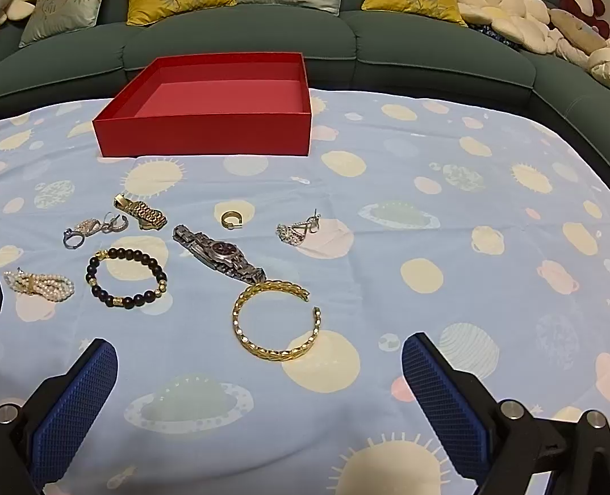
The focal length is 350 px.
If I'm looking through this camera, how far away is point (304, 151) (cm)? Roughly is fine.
36 cm.
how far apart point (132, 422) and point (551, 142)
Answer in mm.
658 mm.
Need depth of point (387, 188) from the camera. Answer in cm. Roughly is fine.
33 cm.
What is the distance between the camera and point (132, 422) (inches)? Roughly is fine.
7 in.
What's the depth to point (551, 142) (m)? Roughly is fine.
0.47 m.
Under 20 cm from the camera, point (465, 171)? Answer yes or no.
No.
